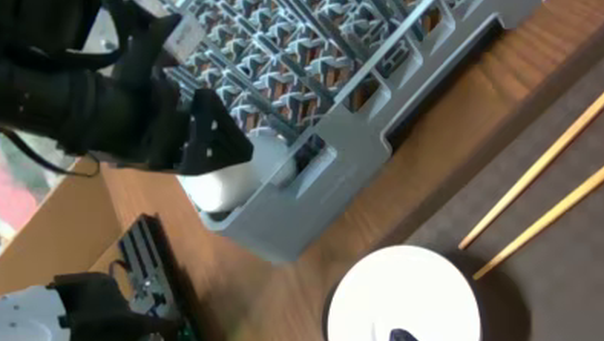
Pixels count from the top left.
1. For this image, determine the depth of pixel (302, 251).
50.7 cm
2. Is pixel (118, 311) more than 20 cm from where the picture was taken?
yes
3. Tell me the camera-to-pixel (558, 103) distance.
42.1 cm
